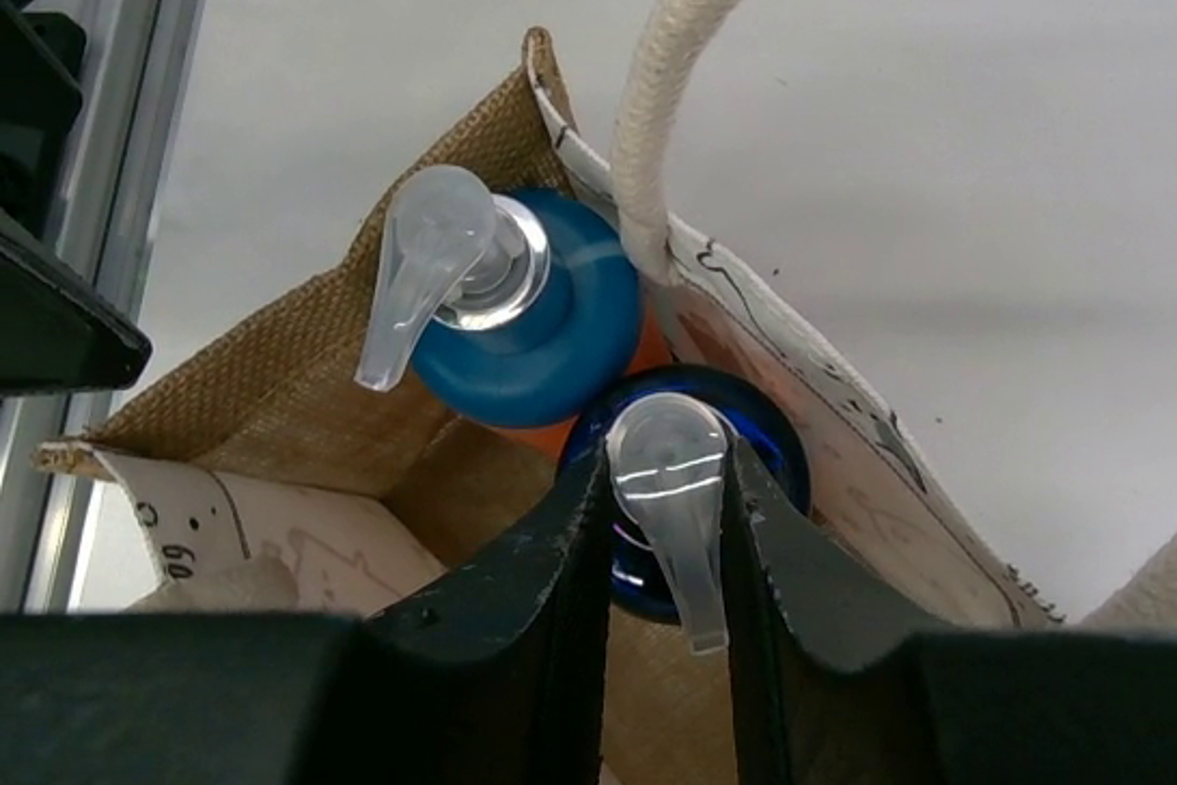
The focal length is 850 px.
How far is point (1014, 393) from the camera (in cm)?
31.1
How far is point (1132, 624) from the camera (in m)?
0.12
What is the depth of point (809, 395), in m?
0.19
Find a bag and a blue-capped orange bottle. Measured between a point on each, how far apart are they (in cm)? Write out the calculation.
Bag: pixel (266, 404), depth ≈ 19.2 cm
Blue-capped orange bottle: pixel (505, 294), depth ≈ 15.8 cm
Gap in the image plane ≈ 6.7 cm
Depth gap = 19.2 - 15.8 = 3.4 cm
Total distance = √(gap in the image plane² + depth gap²) = √(6.7² + 3.4²) = 7.5 cm
